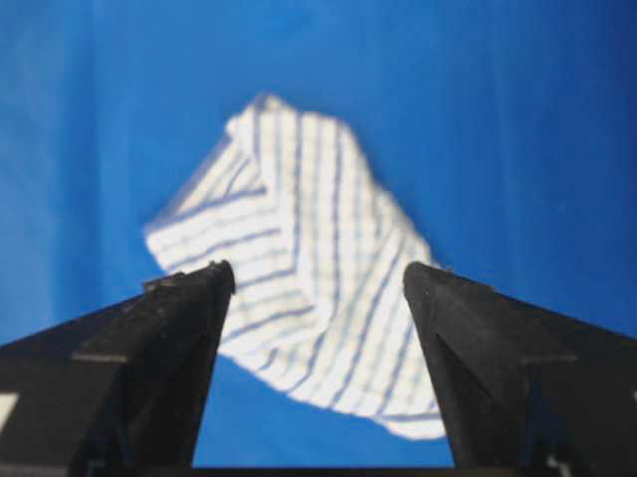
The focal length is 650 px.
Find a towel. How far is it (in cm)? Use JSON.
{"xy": [284, 203], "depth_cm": 37.9}
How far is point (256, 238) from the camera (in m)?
0.375
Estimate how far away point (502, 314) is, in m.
0.103
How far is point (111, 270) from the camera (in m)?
0.389
